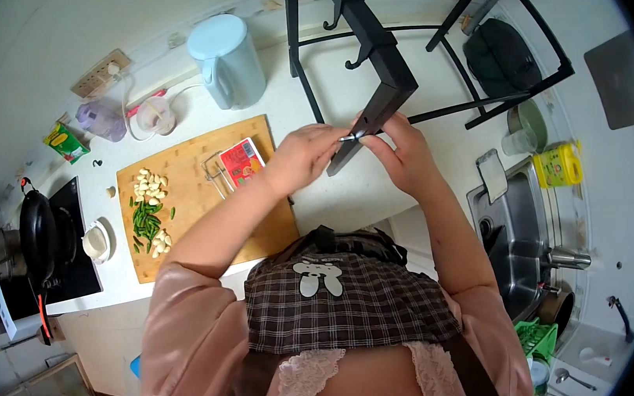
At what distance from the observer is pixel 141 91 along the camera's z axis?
52.4 centimetres

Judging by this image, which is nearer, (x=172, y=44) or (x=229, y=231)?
(x=229, y=231)

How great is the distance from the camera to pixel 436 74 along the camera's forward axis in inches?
26.66

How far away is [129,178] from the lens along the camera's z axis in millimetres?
547

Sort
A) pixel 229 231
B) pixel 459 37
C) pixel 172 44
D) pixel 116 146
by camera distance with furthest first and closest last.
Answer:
pixel 459 37
pixel 116 146
pixel 172 44
pixel 229 231

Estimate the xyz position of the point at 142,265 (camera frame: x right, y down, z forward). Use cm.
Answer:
(-49.0, 19.7, 52.8)

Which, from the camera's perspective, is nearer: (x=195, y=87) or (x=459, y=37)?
(x=195, y=87)

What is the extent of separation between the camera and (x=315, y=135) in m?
0.30

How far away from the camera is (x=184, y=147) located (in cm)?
57.3

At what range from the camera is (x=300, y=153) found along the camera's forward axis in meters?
0.30

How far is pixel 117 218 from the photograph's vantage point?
0.53 meters

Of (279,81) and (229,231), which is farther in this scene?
(279,81)

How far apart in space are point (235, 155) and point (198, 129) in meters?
0.18

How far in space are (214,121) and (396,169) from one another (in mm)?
521

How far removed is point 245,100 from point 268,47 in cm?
21.8

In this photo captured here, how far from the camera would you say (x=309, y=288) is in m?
0.27

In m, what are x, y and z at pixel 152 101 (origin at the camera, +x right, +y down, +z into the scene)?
(-0.435, -0.257, 0.493)

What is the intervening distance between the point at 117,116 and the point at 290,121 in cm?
56.8

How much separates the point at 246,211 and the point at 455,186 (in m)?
0.61

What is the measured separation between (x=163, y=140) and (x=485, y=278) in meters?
0.81

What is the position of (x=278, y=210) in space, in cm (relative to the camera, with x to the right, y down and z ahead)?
(-8.9, 2.9, 56.2)

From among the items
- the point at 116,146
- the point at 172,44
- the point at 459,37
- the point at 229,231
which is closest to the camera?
the point at 229,231

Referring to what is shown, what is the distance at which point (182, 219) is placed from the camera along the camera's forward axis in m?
0.55
